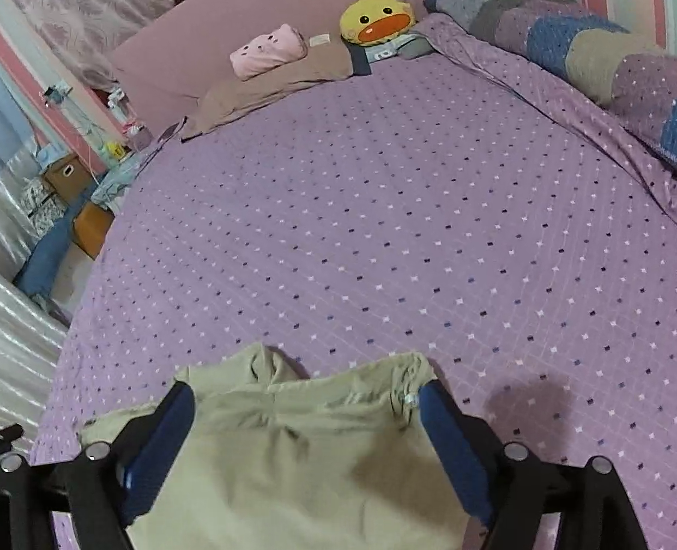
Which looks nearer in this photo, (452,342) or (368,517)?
(368,517)

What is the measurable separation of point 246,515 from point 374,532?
13.6 cm

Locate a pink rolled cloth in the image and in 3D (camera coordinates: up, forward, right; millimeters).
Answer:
(270, 50), at (888, 1093, -244)

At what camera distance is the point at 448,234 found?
19.44 inches

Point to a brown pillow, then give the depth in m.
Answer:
(283, 74), 1.110 m

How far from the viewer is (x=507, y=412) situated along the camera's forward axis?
32.0cm

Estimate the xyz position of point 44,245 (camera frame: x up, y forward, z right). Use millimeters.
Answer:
(186, 1303, -1570)

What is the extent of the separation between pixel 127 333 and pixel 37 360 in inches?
44.13

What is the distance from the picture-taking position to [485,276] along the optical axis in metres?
0.432

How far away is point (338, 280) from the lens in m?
0.506

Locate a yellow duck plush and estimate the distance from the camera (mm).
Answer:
(379,20), 1002 mm

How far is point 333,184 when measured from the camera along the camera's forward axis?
2.140ft

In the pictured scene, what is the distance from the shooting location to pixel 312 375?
0.422 metres

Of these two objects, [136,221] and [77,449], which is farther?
[136,221]

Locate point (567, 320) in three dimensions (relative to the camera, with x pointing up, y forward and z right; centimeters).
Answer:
(-5.3, 35.5, 29.3)

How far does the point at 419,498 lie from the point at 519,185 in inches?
19.44

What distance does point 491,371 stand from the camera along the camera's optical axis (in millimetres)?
355

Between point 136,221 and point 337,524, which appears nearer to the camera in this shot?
point 337,524

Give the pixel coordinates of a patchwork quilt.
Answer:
(632, 53)

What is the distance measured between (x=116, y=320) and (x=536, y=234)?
833mm

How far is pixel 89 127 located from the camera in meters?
1.444
